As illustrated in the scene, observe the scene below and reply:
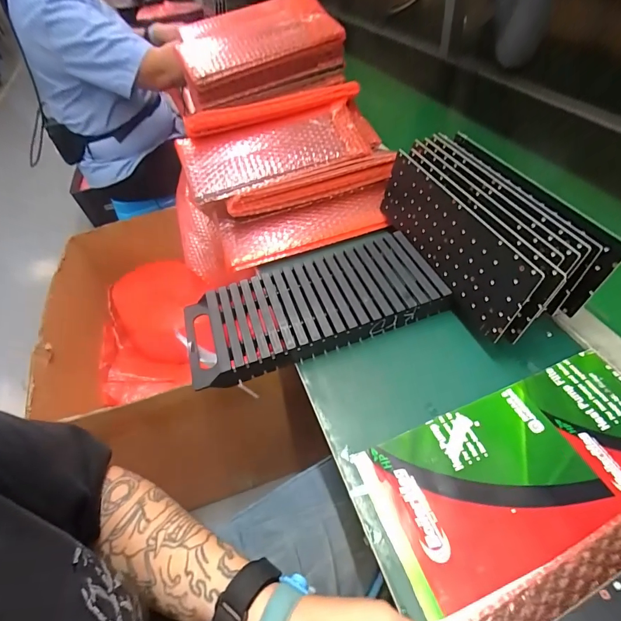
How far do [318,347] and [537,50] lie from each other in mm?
1069

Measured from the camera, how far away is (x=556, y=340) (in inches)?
16.52

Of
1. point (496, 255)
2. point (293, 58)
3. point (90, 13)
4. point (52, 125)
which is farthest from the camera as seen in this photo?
point (52, 125)

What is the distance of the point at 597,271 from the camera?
1.207 feet

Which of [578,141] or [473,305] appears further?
[578,141]

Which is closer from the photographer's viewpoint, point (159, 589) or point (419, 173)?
point (159, 589)

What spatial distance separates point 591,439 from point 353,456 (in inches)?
8.76

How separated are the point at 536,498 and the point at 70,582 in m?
0.349

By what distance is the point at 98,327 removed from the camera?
1.051 meters

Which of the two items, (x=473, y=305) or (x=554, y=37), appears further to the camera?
(x=554, y=37)

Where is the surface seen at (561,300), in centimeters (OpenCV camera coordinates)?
(26.8, -1.0, 39.4)

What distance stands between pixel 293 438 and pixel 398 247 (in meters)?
0.427

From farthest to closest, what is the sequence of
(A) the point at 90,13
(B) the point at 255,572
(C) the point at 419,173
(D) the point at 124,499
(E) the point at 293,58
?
(A) the point at 90,13 → (E) the point at 293,58 → (C) the point at 419,173 → (D) the point at 124,499 → (B) the point at 255,572

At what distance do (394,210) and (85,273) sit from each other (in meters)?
0.916

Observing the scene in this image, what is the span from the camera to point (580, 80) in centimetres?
104.0

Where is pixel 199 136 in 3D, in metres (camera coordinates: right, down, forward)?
(-0.178, -0.280, 0.595)

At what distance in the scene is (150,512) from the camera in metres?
0.334

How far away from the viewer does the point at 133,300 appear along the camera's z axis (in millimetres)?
1042

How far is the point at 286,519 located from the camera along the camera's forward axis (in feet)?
1.536

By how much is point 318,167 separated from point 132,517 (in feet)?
1.678

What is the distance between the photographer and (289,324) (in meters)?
0.450

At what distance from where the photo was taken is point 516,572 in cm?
28.8

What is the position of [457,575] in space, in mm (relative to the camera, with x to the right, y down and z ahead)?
(117, 210, 293)
